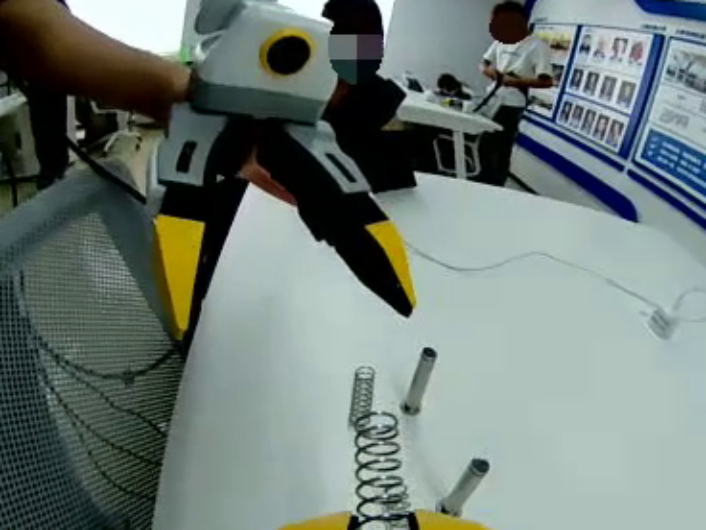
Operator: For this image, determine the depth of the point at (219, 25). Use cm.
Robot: Around 18.2 cm.
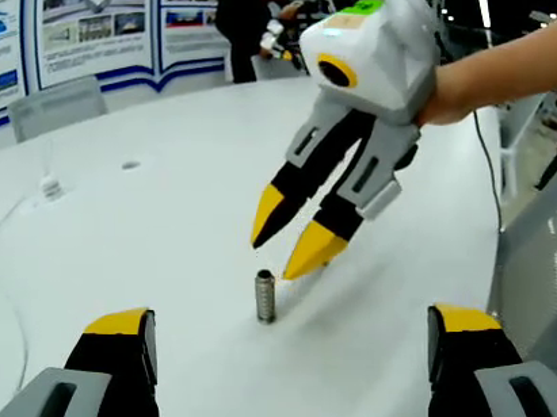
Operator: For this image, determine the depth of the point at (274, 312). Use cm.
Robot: Around 24.3 cm.
